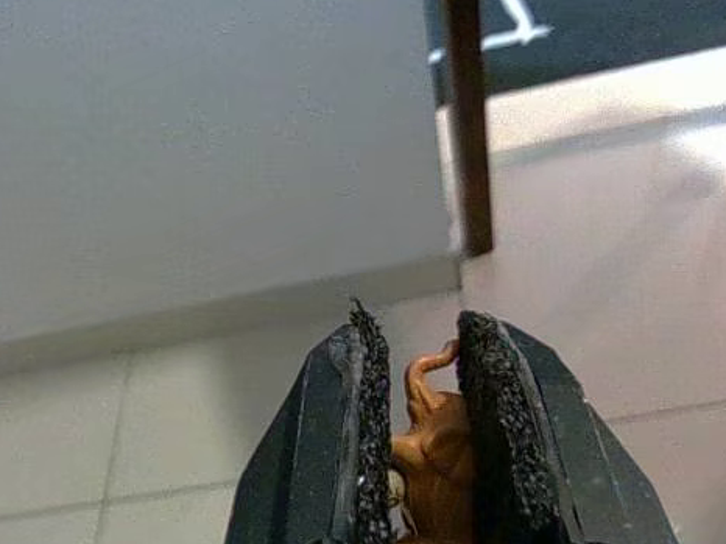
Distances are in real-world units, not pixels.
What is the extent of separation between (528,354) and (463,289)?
0.893 meters

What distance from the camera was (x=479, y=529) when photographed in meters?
0.087

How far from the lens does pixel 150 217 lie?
83.4cm

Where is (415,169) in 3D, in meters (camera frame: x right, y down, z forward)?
(0.066, -0.132, 0.825)

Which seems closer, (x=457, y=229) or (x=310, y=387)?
(x=310, y=387)

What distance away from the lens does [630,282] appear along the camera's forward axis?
0.921 meters

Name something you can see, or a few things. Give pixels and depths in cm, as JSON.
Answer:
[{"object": "small brass-coloured key charm", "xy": [435, 479], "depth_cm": 9.3}]

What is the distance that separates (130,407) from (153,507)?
169 millimetres

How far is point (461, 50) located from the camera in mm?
759

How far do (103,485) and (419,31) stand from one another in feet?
2.411

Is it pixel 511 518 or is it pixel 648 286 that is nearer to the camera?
pixel 511 518

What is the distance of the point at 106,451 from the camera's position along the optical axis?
0.932m

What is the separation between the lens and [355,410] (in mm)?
82

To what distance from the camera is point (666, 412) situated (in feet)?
2.664

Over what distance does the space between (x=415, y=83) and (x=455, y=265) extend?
311 millimetres

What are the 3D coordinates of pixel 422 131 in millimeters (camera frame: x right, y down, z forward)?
(73, -172, 789)

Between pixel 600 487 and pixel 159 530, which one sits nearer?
pixel 600 487

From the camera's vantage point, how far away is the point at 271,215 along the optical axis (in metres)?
0.853
